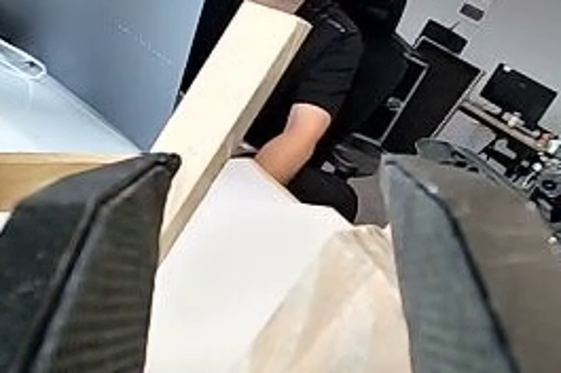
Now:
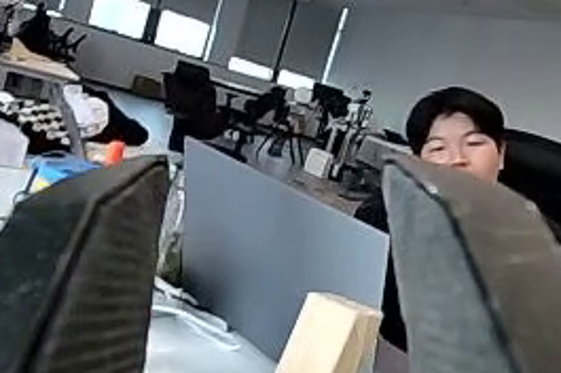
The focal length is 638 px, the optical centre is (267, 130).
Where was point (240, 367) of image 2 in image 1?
[39, 95]
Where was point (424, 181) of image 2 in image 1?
on the gripper
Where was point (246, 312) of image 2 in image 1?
[53, 47]
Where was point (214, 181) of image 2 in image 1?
out of view
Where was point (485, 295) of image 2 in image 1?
on the gripper
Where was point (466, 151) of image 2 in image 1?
out of view
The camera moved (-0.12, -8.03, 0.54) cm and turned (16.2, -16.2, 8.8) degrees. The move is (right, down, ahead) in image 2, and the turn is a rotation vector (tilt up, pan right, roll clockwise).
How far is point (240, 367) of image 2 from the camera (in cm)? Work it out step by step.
Same point in image 1: (39, 95)
Lens distortion: small
With the camera's turn undone = (39, 95) rotated by (-16.2, 16.2, -8.8) degrees = (236, 296)
Parallax in y = 296 − 367 = -71 px
Pixels from centre = 296 − 130 = 166 px
Depth = (focal length × move down − pixels from centre × move ahead) ÷ parallax = (638 × (-8.03) − 166 × 0.54) ÷ (-71) = (-5123.14 − 89.64) ÷ (-71) = -5212.78 ÷ (-71) = 73.4 cm
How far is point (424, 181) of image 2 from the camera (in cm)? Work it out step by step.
Same point in image 1: it moves with the camera, so can't triangulate
Estimated depth ≈ 7.9 cm
